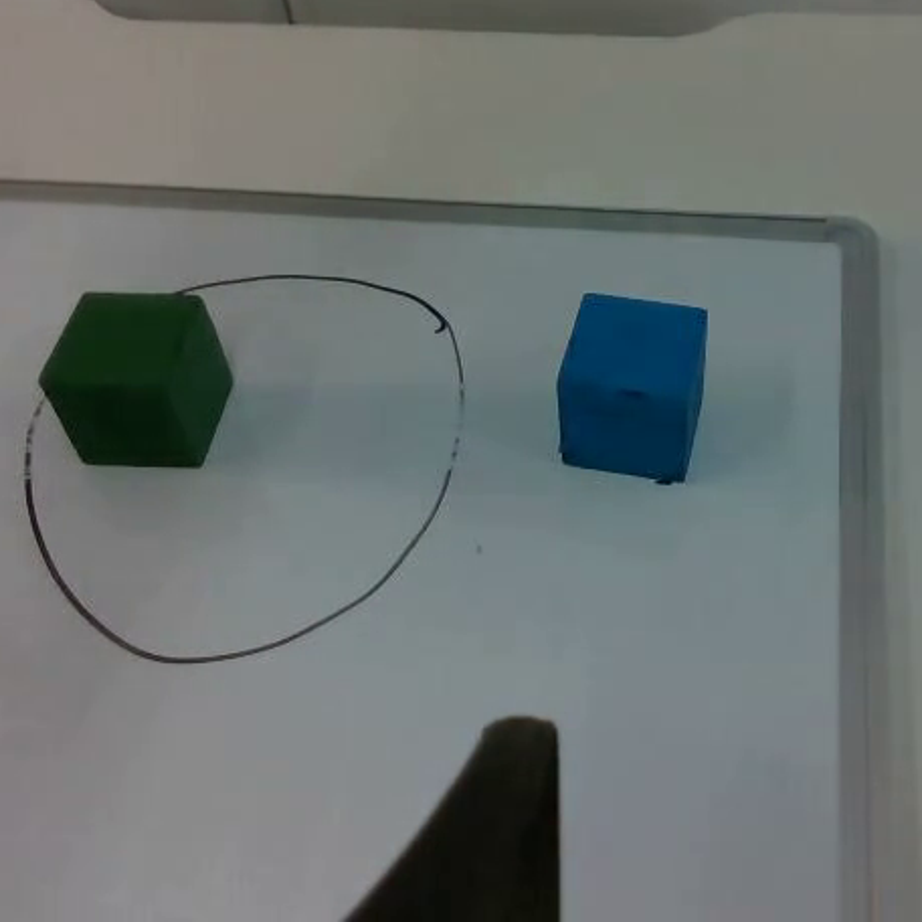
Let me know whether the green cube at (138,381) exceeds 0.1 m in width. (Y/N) N
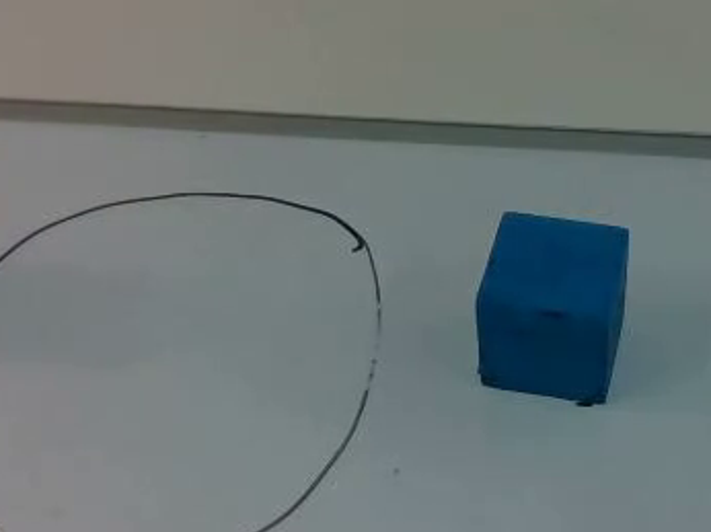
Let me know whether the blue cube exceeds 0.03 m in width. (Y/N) Y
